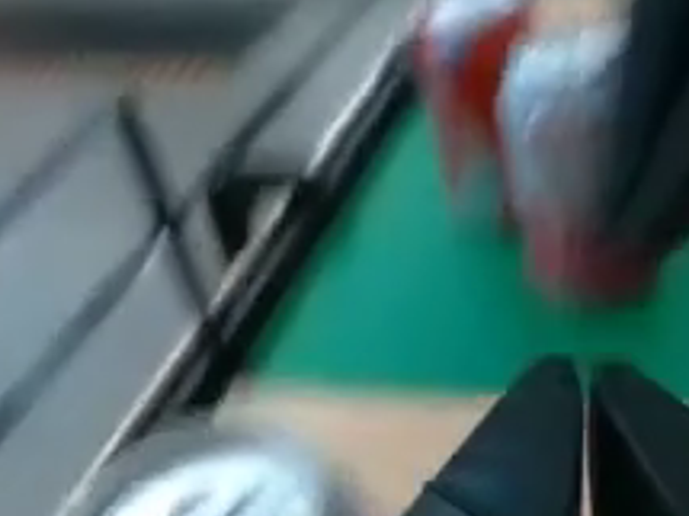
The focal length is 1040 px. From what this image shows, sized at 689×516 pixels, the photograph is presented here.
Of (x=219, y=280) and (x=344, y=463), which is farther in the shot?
(x=219, y=280)

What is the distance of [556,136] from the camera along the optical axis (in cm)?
43.3

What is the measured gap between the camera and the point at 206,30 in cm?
316.2

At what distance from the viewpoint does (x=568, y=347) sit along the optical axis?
46.4 centimetres

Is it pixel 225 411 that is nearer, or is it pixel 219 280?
pixel 225 411

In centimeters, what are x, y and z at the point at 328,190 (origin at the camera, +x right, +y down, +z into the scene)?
(-0.7, -3.9, 60.0)

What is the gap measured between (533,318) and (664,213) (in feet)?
1.050

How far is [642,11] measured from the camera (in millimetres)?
172

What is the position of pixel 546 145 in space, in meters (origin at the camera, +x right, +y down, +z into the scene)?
(0.087, -0.048, 0.438)

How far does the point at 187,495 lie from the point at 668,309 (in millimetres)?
312

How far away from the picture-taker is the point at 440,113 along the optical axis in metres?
0.528

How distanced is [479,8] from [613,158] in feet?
1.084

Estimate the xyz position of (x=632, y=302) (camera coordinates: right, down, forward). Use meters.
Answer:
(0.136, 0.021, 0.476)

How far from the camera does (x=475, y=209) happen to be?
0.550 metres

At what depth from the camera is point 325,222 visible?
1.948 ft

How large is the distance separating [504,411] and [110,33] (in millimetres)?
3378

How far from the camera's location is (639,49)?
17.1 centimetres

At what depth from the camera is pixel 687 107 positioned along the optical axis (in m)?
0.167

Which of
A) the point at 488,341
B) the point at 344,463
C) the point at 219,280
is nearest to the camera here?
the point at 344,463

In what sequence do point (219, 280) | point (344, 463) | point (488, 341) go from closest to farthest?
1. point (344, 463)
2. point (488, 341)
3. point (219, 280)

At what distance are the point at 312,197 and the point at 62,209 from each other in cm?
199.1

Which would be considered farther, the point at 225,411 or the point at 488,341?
the point at 488,341

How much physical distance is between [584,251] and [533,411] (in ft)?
1.281
